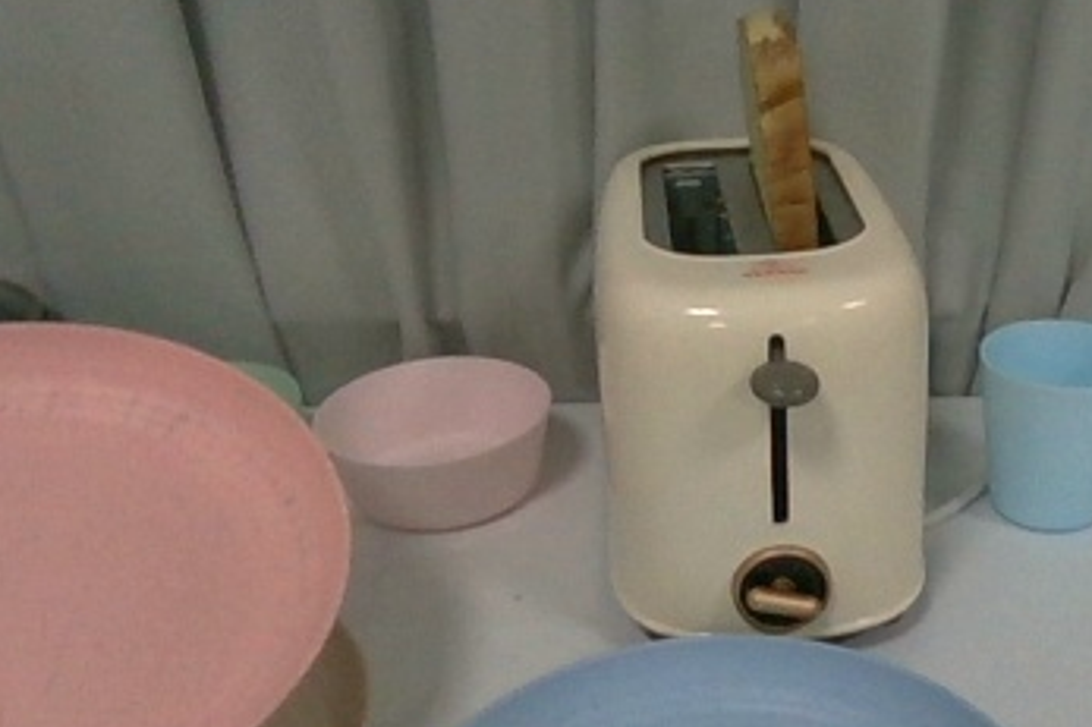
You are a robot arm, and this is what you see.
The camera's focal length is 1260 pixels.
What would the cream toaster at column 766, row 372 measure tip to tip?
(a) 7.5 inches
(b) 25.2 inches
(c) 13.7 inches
(a)

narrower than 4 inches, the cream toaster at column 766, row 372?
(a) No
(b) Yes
(a)

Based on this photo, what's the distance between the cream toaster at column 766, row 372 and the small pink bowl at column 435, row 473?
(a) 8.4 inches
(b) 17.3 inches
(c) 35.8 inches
(a)

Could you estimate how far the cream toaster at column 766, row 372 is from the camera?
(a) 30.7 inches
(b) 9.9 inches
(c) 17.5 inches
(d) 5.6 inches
(c)

